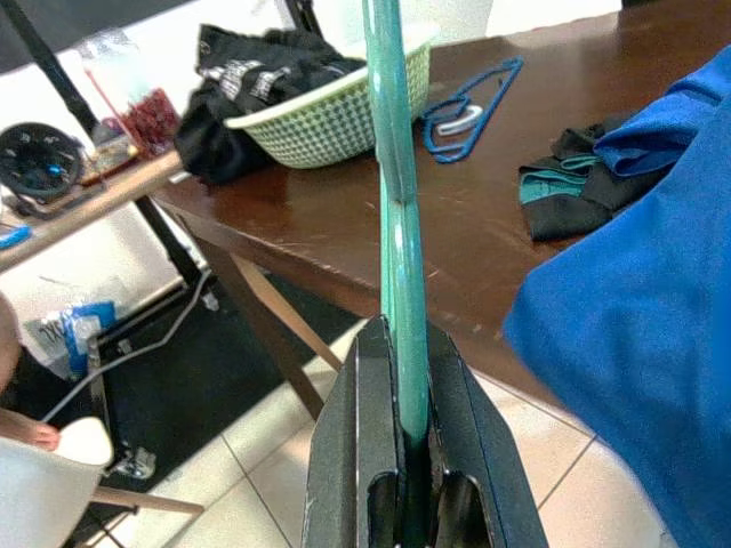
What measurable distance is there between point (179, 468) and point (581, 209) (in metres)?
1.208

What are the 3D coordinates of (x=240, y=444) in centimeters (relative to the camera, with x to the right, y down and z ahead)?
(-31.6, 45.8, 117.6)

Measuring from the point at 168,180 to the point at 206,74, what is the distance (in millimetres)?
314

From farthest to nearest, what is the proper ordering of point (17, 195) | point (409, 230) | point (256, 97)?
point (17, 195) → point (256, 97) → point (409, 230)

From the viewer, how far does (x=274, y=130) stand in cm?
48.6

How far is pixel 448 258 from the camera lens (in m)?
0.281

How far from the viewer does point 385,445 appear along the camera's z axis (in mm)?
68

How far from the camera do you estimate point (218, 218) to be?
0.520 meters

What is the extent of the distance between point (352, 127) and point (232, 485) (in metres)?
0.949

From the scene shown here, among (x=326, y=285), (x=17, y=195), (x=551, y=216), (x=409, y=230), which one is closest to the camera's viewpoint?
(x=409, y=230)

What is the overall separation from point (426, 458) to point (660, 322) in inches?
5.37

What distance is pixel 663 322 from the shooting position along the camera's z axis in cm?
16.6

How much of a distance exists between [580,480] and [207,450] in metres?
0.895

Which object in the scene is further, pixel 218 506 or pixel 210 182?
pixel 218 506

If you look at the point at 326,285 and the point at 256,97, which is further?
the point at 256,97

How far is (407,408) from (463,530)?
0.019 m

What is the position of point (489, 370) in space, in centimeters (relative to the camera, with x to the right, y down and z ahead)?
(6.6, 5.4, 23.8)

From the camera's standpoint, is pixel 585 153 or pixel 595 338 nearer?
pixel 595 338

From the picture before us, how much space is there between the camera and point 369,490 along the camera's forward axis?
63 mm

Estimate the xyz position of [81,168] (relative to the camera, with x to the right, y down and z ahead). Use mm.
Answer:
(-556, -195, 902)

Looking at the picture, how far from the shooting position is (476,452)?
68mm

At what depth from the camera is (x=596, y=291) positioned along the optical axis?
19.4 centimetres

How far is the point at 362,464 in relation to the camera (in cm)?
6.6
